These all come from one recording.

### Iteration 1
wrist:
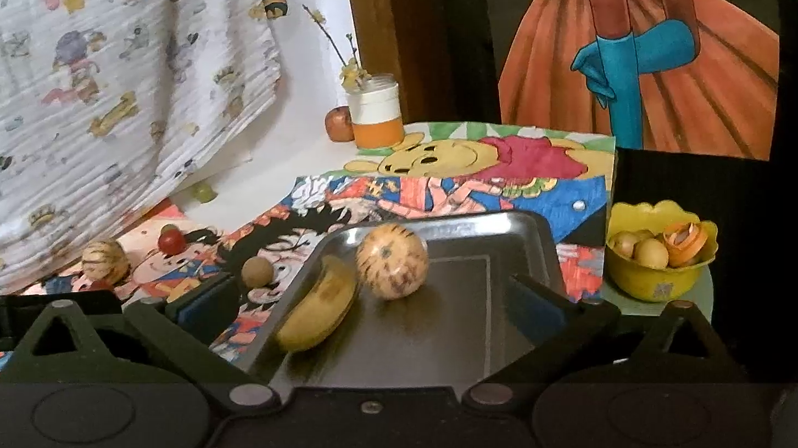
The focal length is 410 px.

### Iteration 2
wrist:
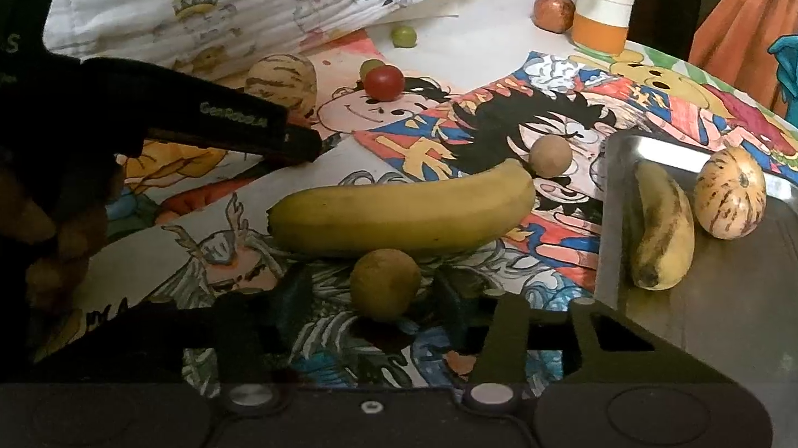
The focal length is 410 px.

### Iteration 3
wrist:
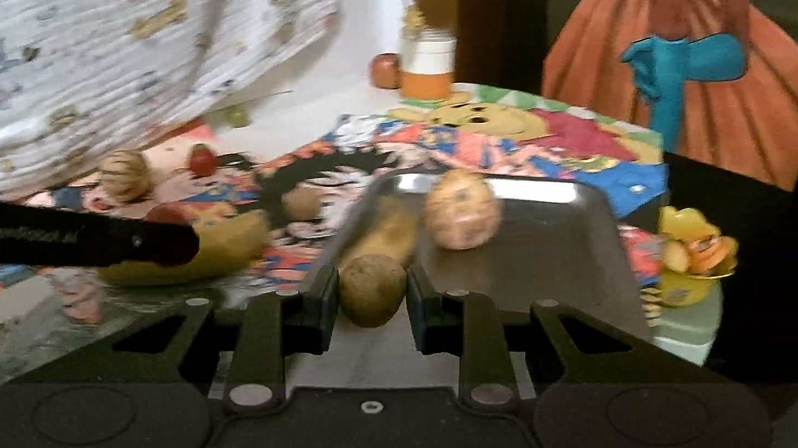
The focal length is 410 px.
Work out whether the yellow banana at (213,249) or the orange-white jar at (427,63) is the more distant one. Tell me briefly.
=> It's the orange-white jar.
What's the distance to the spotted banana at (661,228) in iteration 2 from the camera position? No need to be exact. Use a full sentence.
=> The camera is 159 mm from the spotted banana at (661,228) in iteration 2.
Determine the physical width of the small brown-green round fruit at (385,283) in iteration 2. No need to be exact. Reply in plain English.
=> The small brown-green round fruit at (385,283) in iteration 2: about 26 mm.
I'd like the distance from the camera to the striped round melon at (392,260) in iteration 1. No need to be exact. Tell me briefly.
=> 276 mm or so.
